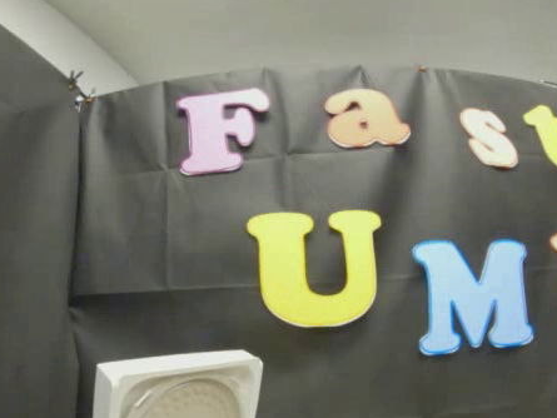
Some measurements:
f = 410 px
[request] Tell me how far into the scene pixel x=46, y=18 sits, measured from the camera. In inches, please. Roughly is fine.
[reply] 87 inches.
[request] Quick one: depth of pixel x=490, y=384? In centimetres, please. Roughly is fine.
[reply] 85 centimetres.
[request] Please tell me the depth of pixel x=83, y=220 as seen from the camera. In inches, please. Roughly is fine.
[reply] 44 inches.
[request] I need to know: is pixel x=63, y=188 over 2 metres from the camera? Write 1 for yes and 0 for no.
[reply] 0
